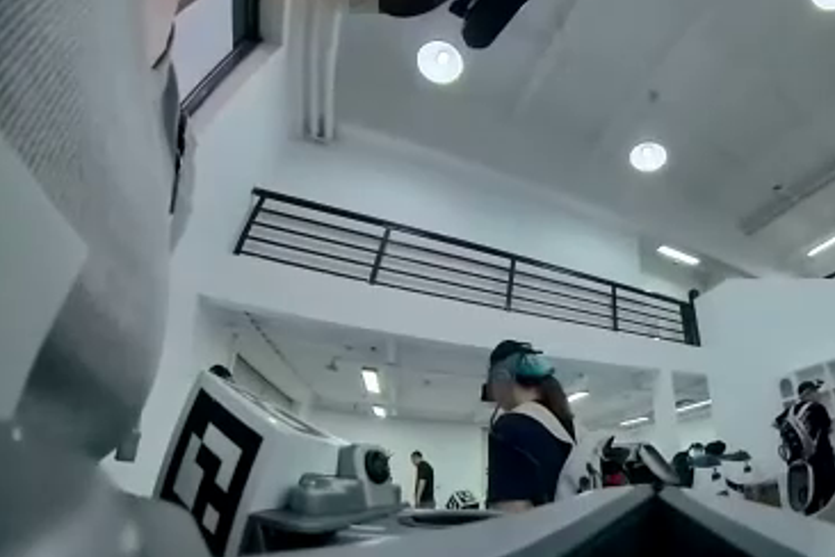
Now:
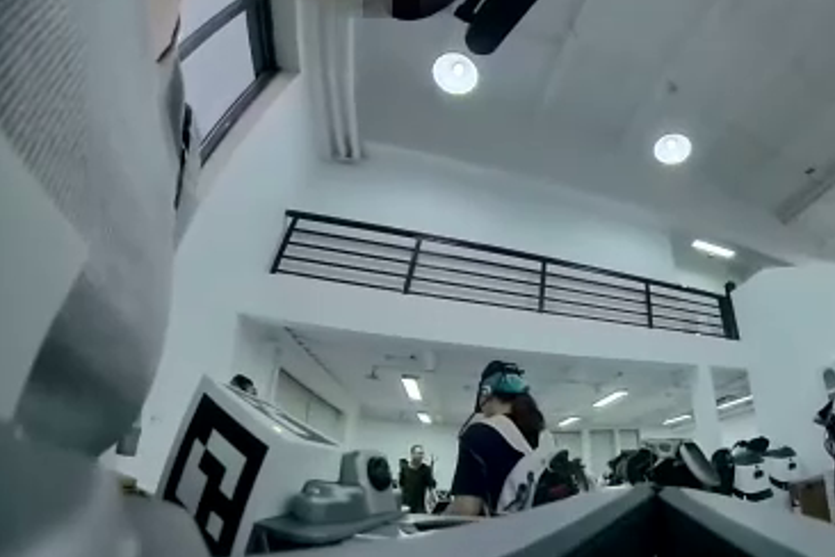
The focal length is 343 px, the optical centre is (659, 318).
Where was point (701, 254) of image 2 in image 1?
[666, 260]
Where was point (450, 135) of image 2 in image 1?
[427, 124]
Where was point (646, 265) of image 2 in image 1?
[613, 269]
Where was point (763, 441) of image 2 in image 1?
[720, 445]
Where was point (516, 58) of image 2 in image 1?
[501, 53]
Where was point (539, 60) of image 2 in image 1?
[524, 56]
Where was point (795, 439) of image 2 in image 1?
[750, 444]
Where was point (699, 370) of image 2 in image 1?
[660, 374]
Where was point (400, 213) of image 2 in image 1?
[370, 200]
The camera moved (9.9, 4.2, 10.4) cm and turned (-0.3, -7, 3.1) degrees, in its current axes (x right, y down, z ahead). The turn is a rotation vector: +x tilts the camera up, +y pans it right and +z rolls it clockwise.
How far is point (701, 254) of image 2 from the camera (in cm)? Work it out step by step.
In image 1: (666, 260)
Lens distortion: small
Without the rotation = (666, 260) rotated by (0.3, 7, -3.1) degrees = (705, 256)
Disparity in x = 705 - 701 = 4 px, too small to triangulate
Estimated depth: about 717.7 cm
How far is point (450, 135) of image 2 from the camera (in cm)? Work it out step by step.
In image 1: (427, 124)
Lens distortion: too large to triangulate
Estimated depth: about 415.3 cm
